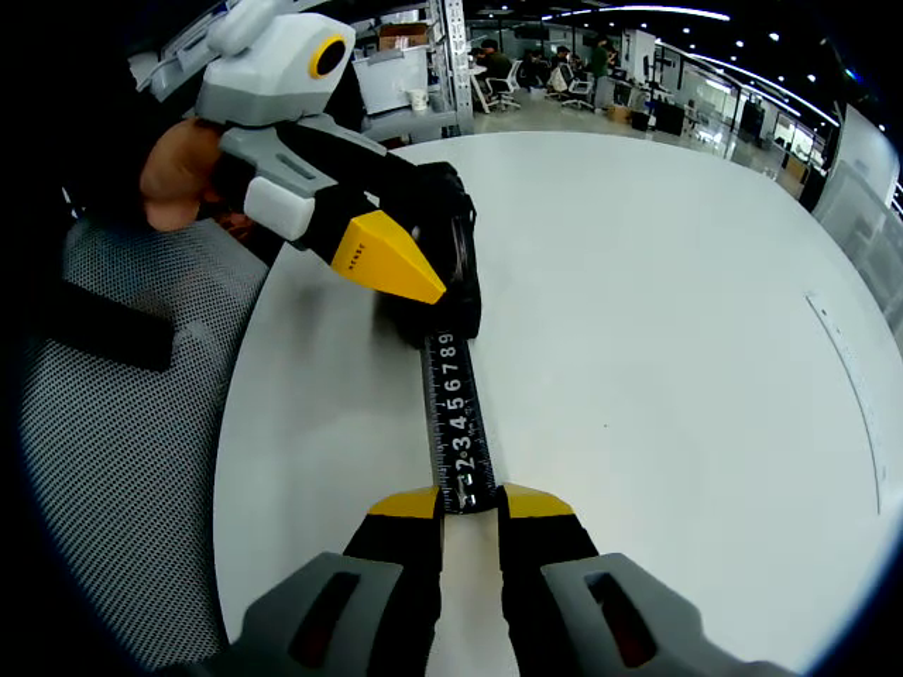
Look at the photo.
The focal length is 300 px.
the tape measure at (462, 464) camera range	12.0cm
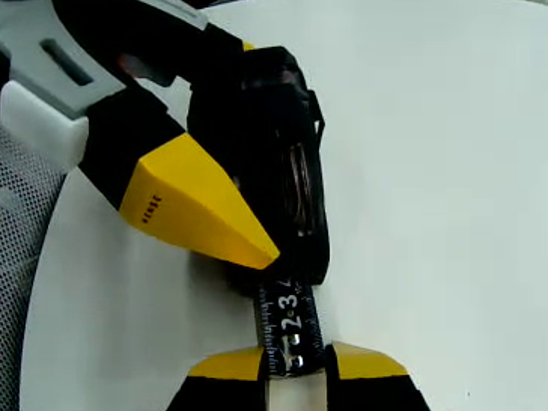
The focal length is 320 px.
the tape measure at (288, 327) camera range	11.4cm
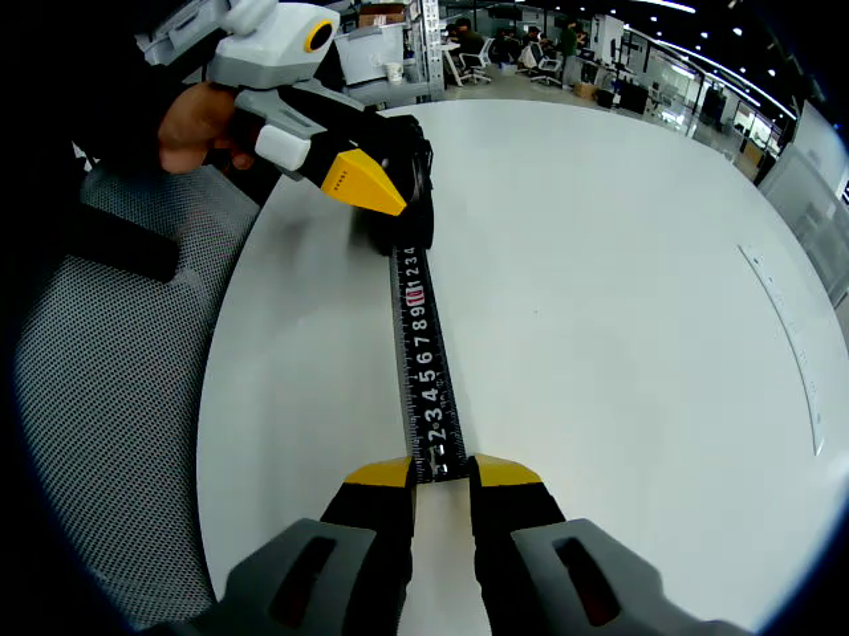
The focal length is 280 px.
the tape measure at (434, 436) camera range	12.1cm
